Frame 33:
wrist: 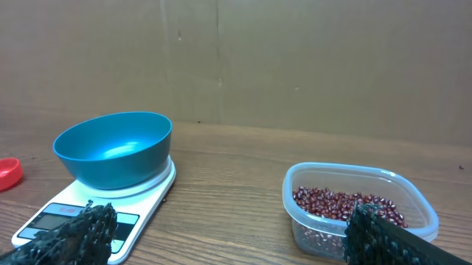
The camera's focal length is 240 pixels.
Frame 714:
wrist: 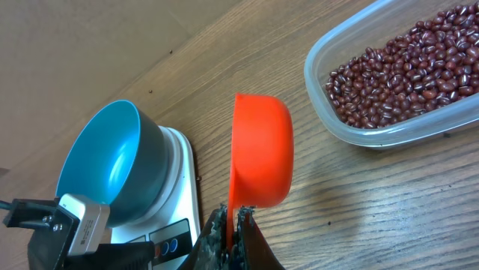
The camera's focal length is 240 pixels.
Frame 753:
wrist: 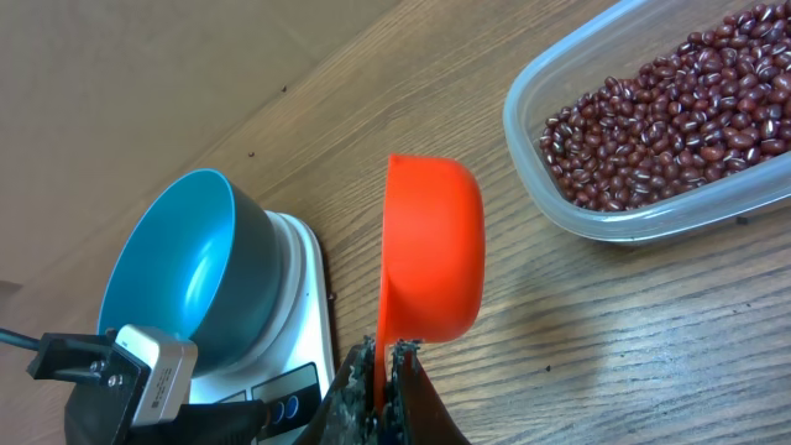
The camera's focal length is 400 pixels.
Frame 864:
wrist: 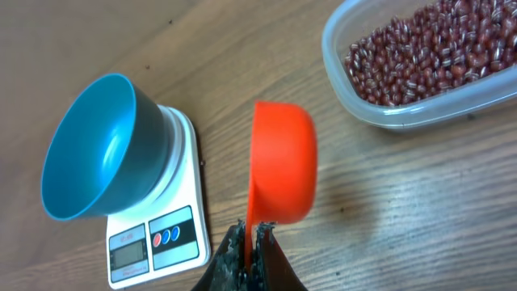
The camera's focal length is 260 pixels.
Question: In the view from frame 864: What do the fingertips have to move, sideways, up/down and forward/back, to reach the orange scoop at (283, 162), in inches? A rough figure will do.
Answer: 0 in right, 1 in up and 0 in forward in the hand's frame.

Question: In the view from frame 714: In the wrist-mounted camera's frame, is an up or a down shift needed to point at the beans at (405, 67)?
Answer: Direction: up.

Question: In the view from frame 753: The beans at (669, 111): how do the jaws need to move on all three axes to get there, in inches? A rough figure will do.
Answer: Go 5 in right, 2 in up and 5 in forward.

